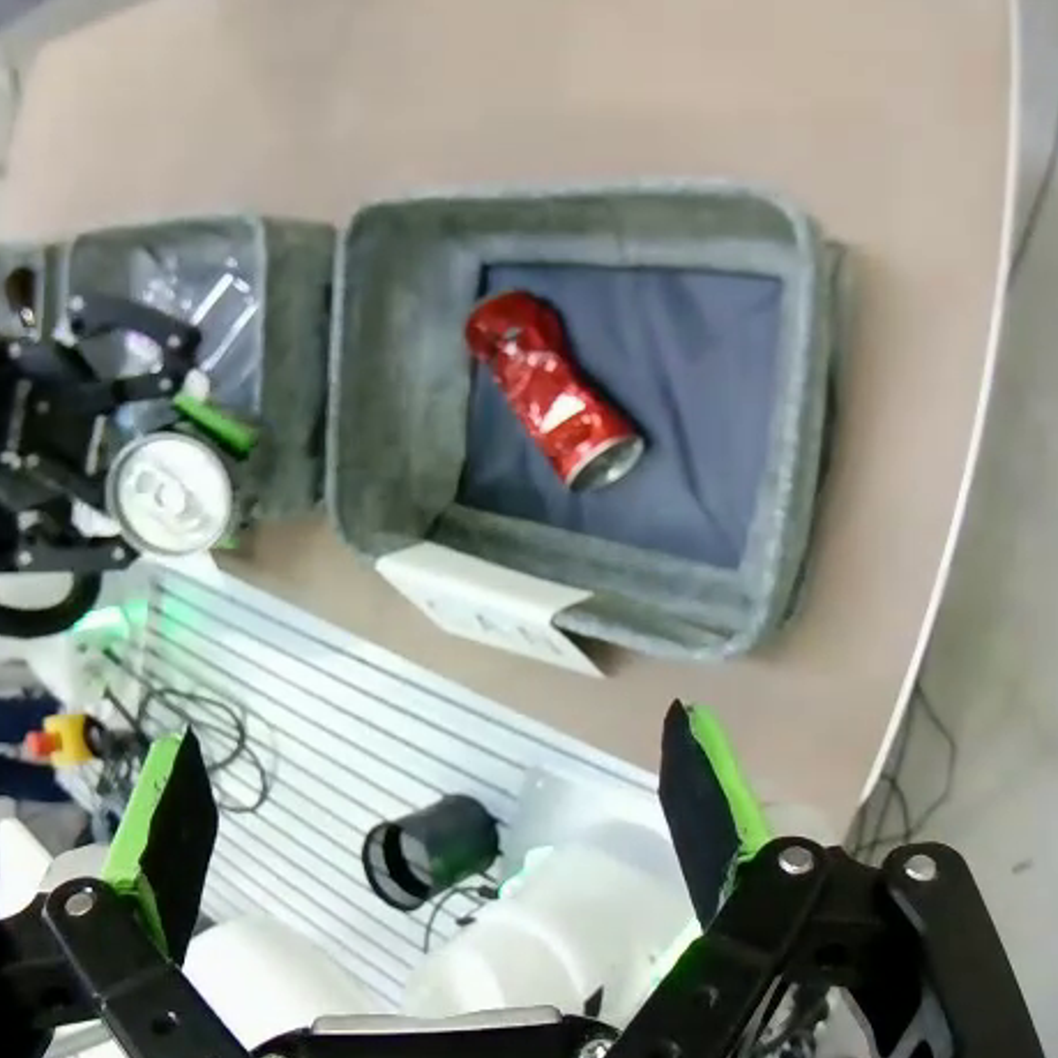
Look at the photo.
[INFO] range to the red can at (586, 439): 18.0 inches
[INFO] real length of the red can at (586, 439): 5.2 inches
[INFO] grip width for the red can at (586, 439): 1.7 inches
